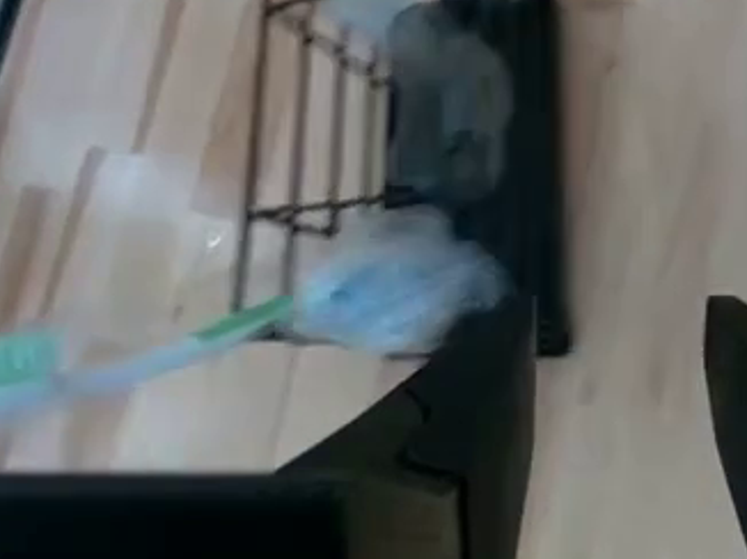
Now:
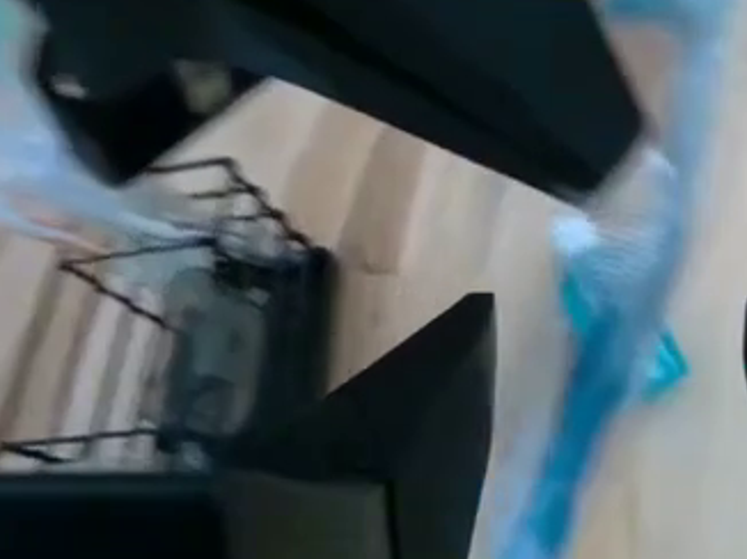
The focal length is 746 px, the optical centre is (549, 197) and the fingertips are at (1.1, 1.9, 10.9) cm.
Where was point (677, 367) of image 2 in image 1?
out of view
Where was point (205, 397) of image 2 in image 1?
[457, 155]
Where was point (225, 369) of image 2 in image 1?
[479, 123]
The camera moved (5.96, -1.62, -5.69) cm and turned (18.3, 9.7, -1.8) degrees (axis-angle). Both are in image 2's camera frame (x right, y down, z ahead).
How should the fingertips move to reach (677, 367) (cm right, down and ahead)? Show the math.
Same point in image 1: out of view, so can't triangulate
Estimated depth ~ 31.5 cm
Right of the camera = (x - centre x) * depth / focal length = (677 - 549) * 31.5 / 746 = 5.4 cm
Down from the camera = (y - centre y) * depth / focal length = (367 - 197) * 31.5 / 746 = 7.2 cm
From the fingertips = (right, down, depth) - fingertips = (5.4, 7.2, 31.5) - (1.1, 1.9, 10.9) = (4.3, 5.3, 20.6) cm
Between the fingers? no
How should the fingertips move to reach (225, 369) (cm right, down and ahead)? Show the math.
Same point in image 1: (479, 123)
Lens distortion: small
Corrected for the turn = (479, 123) rotated by (-18.3, -9.7, 1.8) degrees = (343, 362)
Disparity in x = 343 - 225 = 118 px
Pixels from centre = 343 - 549 = -206 px
Depth = (focal length * move right - pixels from centre * move ahead) / disparity = (746 * 5.96 - (-206) * (-5.69)) / 118 = (4446.16 - 1172.14) / 118 = 3274.02 / 118 = 27.7 cm
Right of the camera ~ -12.2 cm
Down from the camera ~ 6.5 cm
From the fingertips = (right, down, depth) - fingertips = (-12.2, 6.5, 27.7) - (1.1, 1.9, 10.9) = (-13.3, 4.6, 16.8) cm
Between the fingers? no
